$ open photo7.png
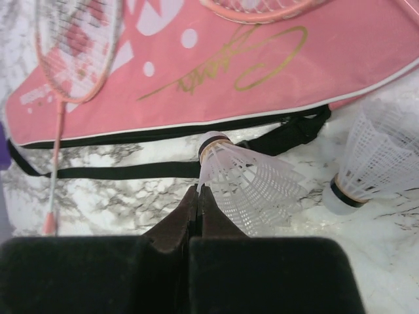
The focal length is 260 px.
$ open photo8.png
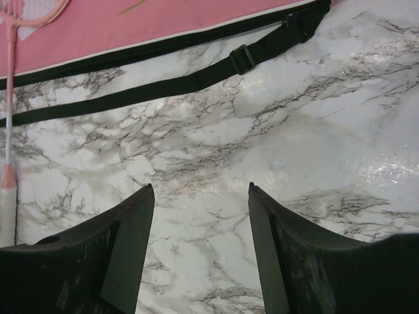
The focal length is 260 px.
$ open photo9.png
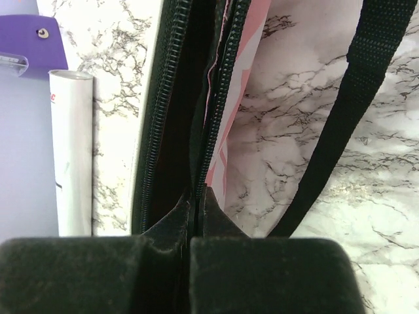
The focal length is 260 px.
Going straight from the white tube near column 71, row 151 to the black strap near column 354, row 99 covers 44.6 cm.
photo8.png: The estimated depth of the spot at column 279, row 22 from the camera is 22.7 cm.
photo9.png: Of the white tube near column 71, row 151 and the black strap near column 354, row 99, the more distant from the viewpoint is the white tube.
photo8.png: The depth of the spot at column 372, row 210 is 24.0 cm.
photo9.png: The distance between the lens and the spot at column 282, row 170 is 26.2 cm.
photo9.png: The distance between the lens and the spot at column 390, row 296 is 22.2 cm.
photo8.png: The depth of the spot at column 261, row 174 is 27.2 cm.
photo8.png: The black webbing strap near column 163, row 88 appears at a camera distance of 28.7 cm.
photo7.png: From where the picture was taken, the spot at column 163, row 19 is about 25.7 cm away.
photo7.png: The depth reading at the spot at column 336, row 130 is 19.3 cm.
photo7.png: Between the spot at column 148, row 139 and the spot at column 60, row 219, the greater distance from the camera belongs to the spot at column 60, row 219.
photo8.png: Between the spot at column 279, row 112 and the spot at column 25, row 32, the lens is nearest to the spot at column 279, row 112.
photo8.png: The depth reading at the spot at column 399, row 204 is 23.0 cm.
